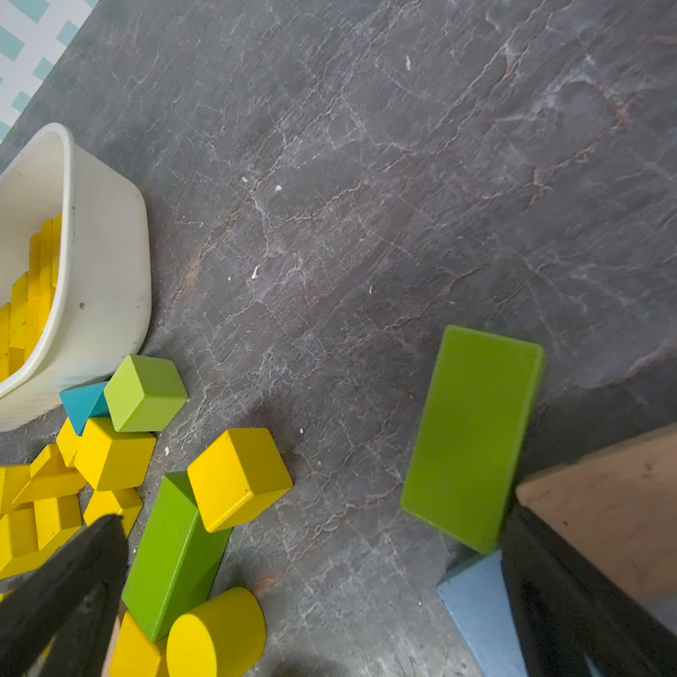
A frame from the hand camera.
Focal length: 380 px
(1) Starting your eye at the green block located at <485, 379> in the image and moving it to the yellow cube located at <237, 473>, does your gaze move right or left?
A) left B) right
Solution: A)
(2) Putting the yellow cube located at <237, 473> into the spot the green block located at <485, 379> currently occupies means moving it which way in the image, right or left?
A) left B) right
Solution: B)
